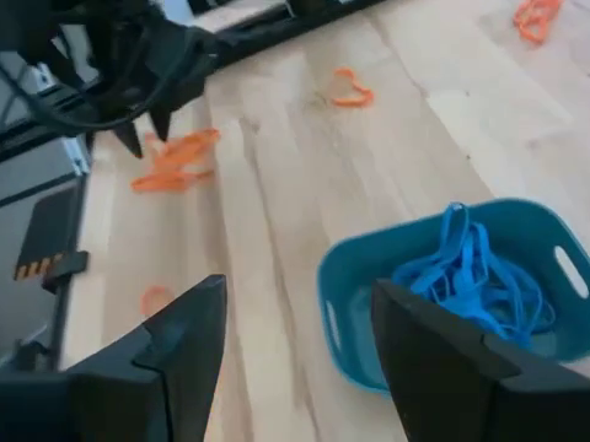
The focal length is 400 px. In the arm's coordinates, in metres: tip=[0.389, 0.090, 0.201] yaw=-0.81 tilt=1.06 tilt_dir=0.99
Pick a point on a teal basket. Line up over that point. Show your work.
Teal basket: pixel (529, 232)
Spot straight below the gripper: (399, 427)
Error right in the picture ≈ 0.109 m
Error up in the picture ≈ 0.103 m
Picture right, in the arm's axes = (cos(yaw), sin(yaw)) = (cos(-0.81), sin(-0.81)) = (0.689, -0.724)
Picture up, in the arm's axes = (-sin(yaw), cos(yaw)) = (0.724, 0.689)
Move = error right × picture right + error up × picture up = 0.109 × (0.689, -0.724) + 0.103 × (0.724, 0.689) = (0.150, -0.008) m
New position = tip + move = (0.389, 0.090) + (0.150, -0.008) = (0.539, 0.082) m
Distance to move = √(0.150² + (-0.008)²) = 0.150 m
Lined up already (within 0.02 m)? 0.150 ≥ 0.02, so no
